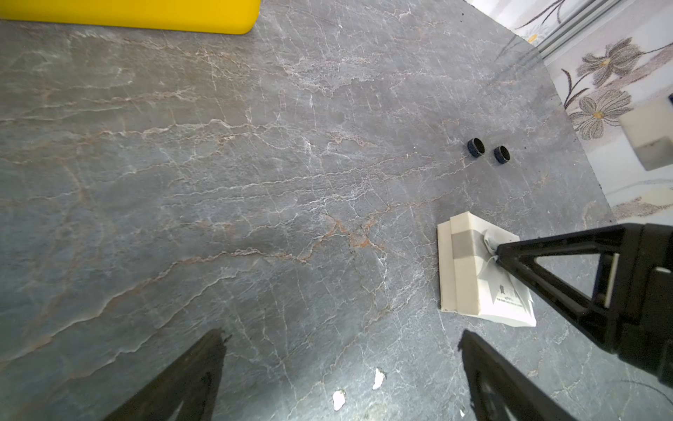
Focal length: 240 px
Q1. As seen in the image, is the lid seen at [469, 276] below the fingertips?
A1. No.

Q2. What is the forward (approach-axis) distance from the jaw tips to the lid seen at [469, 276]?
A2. Around 0.074 m forward.

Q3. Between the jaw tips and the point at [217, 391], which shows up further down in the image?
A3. In the image, the point at [217, 391] appears further down.

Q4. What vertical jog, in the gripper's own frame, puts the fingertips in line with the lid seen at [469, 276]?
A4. Shift 0.036 m down.

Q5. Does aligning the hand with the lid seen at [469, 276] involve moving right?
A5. yes

